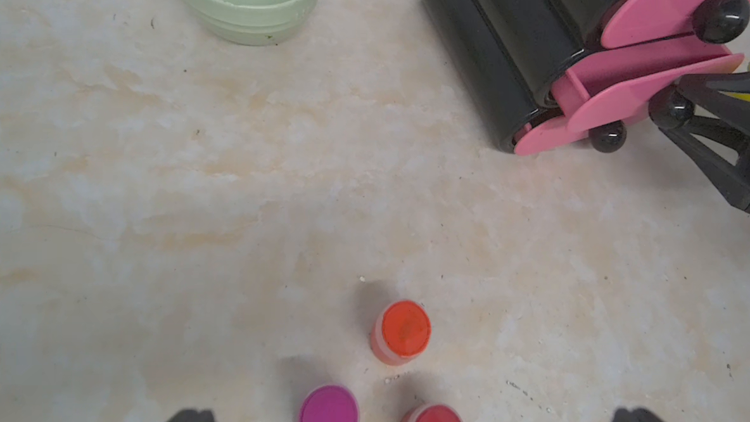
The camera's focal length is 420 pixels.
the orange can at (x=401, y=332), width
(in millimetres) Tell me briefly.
Side to side, the width of the orange can at (x=401, y=332) is about 38 millimetres.

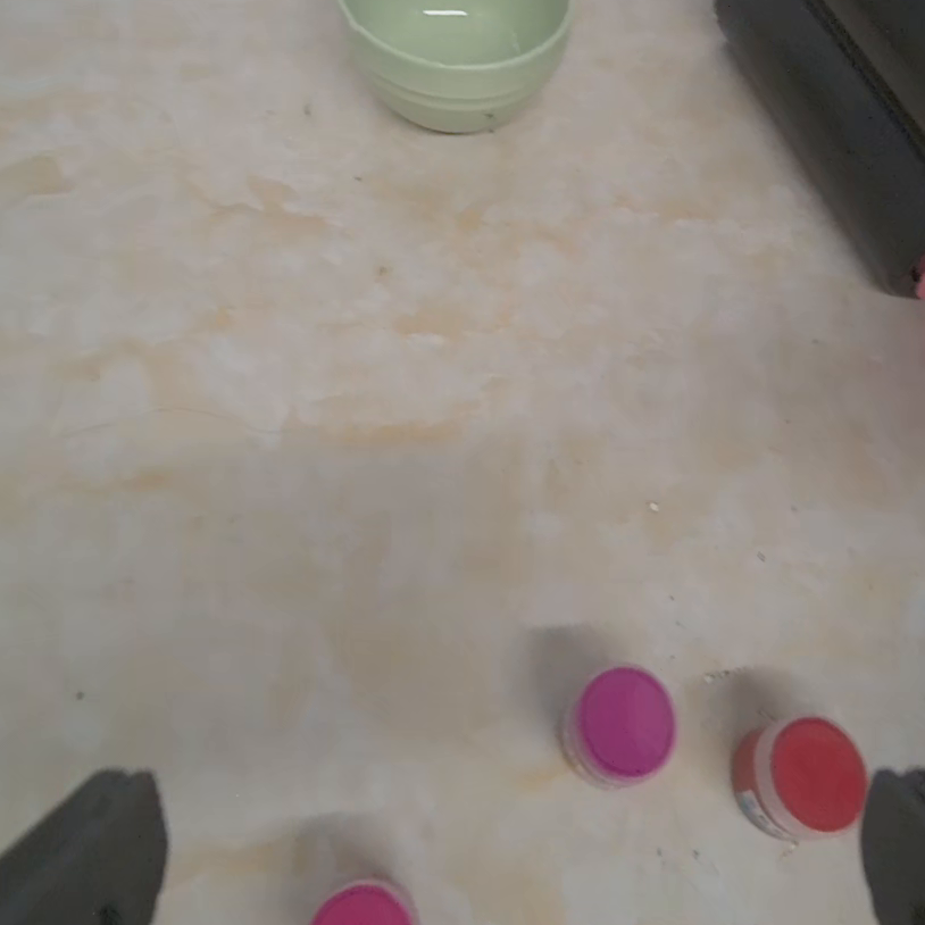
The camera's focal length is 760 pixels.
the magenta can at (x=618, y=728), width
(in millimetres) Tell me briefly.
Side to side, the width of the magenta can at (x=618, y=728) is about 36 millimetres.

